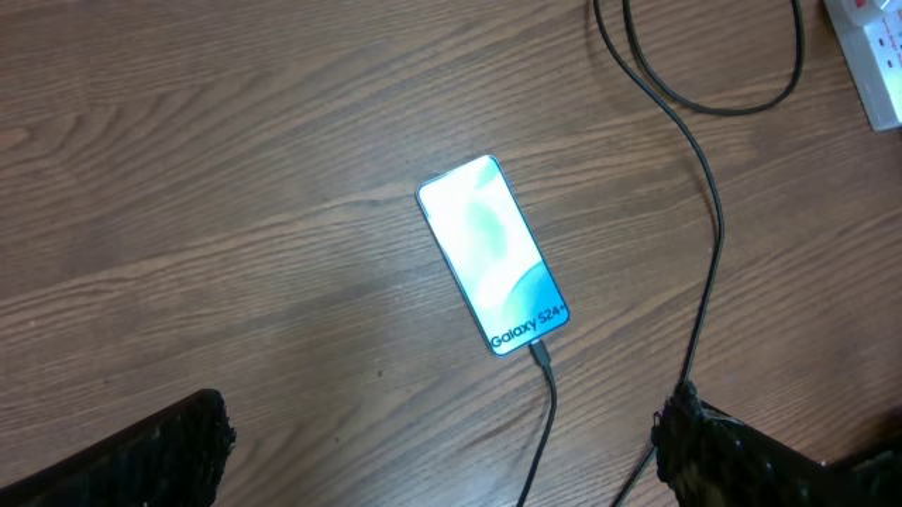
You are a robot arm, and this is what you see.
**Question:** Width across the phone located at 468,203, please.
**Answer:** 7.3 cm

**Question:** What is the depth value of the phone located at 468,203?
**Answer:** 38.4 cm

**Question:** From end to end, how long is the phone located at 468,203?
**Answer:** 15.8 cm

